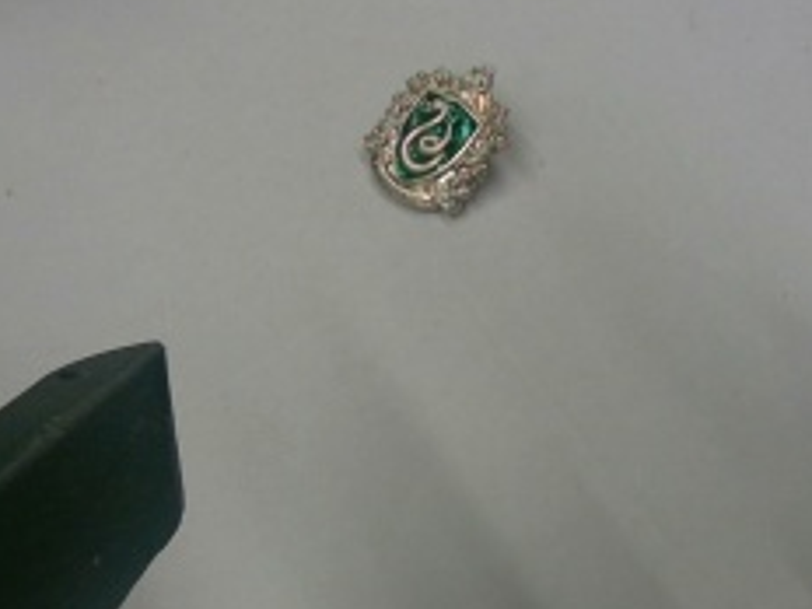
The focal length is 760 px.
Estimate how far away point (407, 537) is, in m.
0.153
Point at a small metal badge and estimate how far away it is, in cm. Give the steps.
Location: (435, 138)
Endpoints: (396, 198), (489, 70)
Span in pixels = √((489 − 396)² + (198 − 70)²) = 158 px
Real span ≈ 3.8 cm
Distance = focal length × real span ÷ span in pixels = 760 × 3.8 ÷ 158 = 18.3 cm
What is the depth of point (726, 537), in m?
0.148
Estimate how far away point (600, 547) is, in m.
0.149
